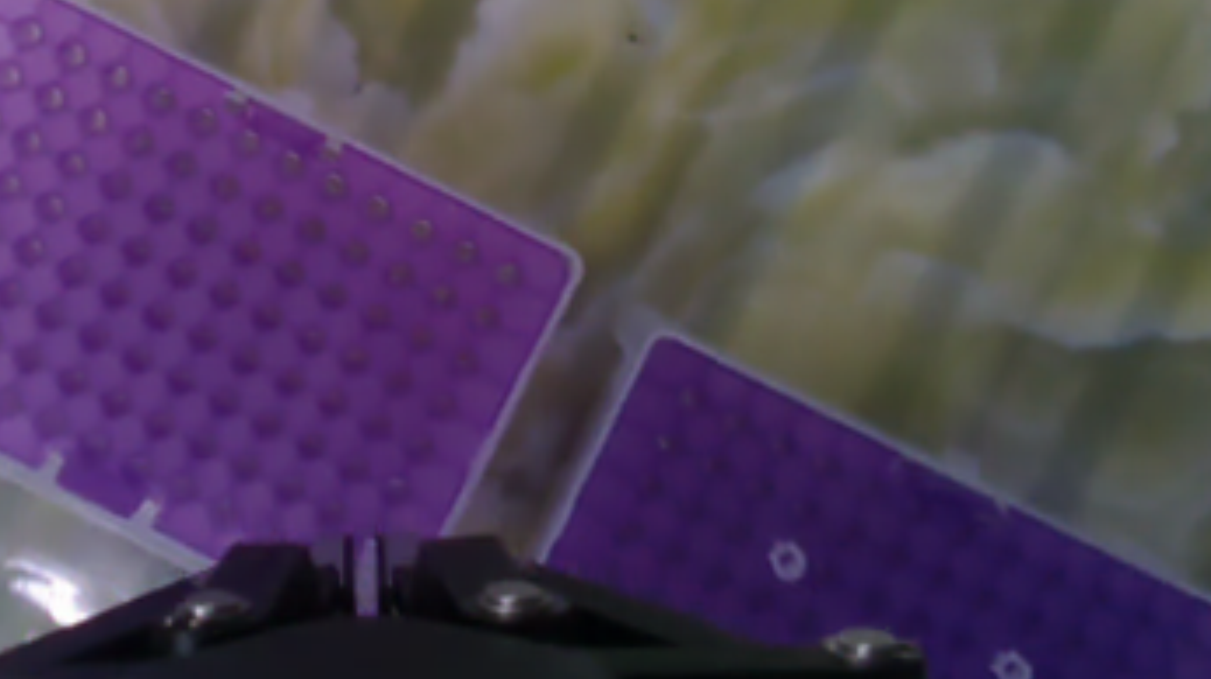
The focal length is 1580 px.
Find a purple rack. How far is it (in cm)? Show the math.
Pixel: (166, 295)
Opposite edges: (91, 507), (288, 116)
Size in the image = √((288 - 91)² + (507 - 116)²) = 438 px
Actual size ≈ 8.0 cm
Distance = focal length × actual size / size in the image = 1580 × 8.0 / 438 = 28.9 cm
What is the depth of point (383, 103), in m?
0.330
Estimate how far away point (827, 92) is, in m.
0.329
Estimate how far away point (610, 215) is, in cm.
33.0
